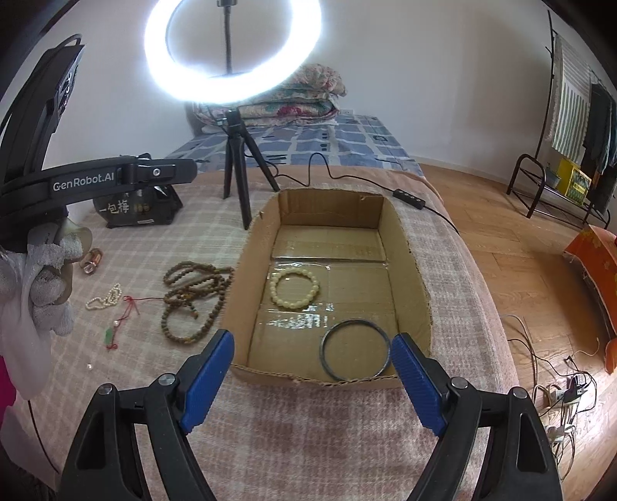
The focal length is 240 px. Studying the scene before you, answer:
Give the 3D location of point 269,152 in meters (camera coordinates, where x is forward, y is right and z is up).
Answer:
(0.709, -0.134, 0.380)

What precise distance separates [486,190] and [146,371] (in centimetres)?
189.1

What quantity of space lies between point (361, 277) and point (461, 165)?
177.8 centimetres

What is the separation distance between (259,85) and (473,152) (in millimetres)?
1795

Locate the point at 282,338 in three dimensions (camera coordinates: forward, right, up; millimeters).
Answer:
(233, -28, -72)

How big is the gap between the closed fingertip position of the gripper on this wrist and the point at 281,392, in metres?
0.112

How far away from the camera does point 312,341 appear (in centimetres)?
23.2

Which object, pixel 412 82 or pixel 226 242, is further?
pixel 412 82

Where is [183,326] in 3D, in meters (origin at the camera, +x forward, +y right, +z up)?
(0.249, -0.151, -0.070)

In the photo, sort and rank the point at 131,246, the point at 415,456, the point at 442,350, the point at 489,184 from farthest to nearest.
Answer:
the point at 489,184 → the point at 131,246 → the point at 442,350 → the point at 415,456

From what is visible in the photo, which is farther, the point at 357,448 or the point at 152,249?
the point at 152,249

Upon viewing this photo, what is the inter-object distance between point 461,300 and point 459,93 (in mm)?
1673

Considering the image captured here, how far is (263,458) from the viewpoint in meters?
0.155

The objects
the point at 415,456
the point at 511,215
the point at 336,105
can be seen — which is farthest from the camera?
the point at 511,215

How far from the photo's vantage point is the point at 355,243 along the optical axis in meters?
0.335

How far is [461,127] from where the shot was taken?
1.222 m

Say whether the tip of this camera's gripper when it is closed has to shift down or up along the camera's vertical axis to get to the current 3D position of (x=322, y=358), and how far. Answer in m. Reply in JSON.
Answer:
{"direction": "down", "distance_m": 0.051}

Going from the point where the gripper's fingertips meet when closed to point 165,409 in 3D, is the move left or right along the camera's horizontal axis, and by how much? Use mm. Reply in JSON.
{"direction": "left", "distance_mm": 47}

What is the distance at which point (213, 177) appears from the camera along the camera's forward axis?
0.540 m

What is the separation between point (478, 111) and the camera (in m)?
1.088

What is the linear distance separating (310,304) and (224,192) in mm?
333

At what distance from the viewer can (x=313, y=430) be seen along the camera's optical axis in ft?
0.567

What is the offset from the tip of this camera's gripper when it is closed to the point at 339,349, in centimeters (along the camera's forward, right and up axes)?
(9.5, 2.8, -4.4)

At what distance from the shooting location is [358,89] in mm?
1193

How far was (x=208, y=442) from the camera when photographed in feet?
0.525

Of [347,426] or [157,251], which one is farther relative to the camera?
[157,251]

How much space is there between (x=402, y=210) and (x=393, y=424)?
0.361 m
